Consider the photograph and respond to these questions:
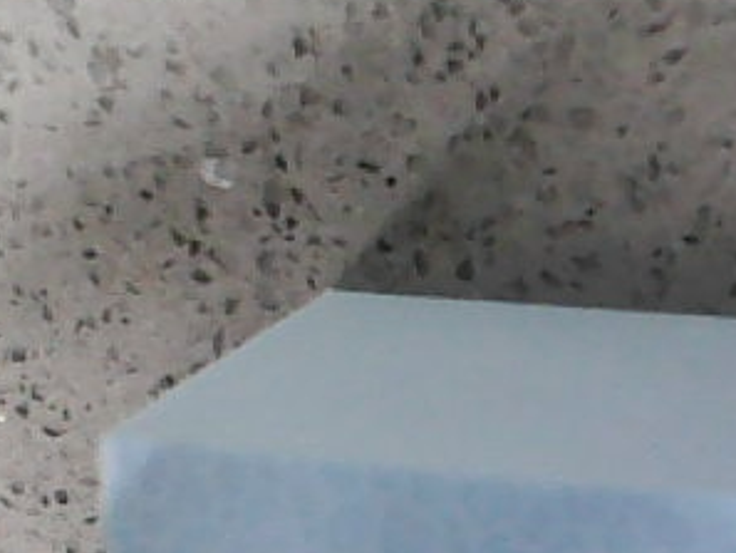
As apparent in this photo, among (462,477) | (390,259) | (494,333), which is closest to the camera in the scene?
(462,477)

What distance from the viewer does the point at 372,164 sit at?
0.15m

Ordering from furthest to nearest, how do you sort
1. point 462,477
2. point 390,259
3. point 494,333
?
point 390,259 → point 494,333 → point 462,477

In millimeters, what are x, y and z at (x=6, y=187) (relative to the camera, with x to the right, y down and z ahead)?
(-47, -11, 167)

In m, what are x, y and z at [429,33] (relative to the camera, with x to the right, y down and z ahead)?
(0.008, -0.029, 0.147)

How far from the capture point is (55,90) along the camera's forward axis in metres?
0.16

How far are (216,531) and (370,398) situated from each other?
0.02m

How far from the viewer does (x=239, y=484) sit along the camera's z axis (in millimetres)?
93

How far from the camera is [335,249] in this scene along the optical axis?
0.509 feet

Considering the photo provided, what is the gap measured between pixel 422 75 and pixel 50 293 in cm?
5.9

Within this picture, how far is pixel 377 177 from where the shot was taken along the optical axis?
5.98 inches

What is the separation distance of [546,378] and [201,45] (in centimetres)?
6.8

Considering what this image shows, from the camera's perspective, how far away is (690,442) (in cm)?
9.6

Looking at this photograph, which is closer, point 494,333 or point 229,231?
point 494,333

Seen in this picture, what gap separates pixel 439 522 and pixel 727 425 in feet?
0.09

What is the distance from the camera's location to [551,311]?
14.4 cm

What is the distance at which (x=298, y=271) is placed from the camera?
15.7cm

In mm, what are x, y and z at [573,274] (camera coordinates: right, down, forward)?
(25, 0, 147)

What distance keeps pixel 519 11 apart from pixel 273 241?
4.2 centimetres

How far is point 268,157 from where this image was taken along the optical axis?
156 millimetres

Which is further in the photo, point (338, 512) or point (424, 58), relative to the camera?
point (424, 58)

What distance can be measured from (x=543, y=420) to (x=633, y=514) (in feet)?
0.05

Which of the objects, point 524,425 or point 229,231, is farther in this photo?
point 229,231
